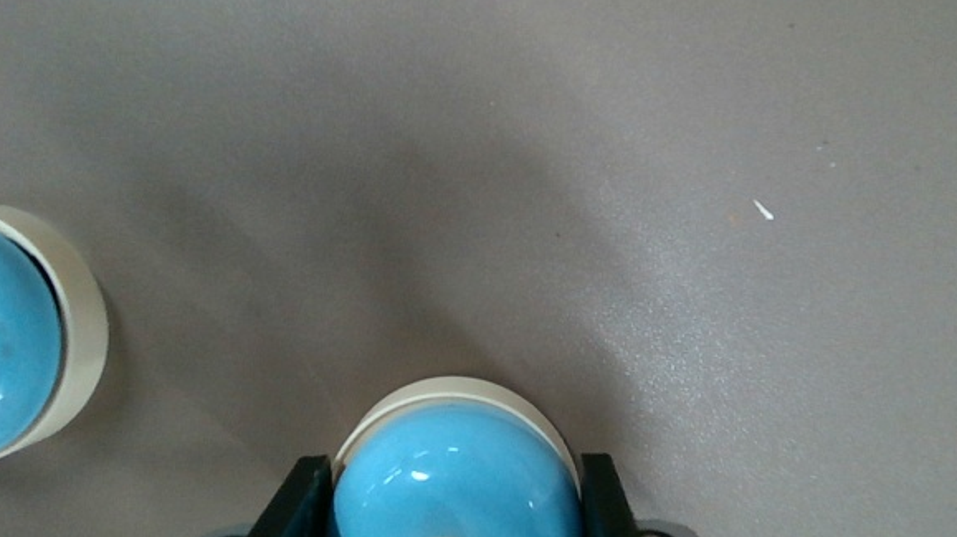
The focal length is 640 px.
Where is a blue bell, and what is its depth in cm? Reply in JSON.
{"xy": [453, 509], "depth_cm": 12.3}
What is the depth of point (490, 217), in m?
0.16
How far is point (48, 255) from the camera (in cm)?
15.1
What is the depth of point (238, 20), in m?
0.16
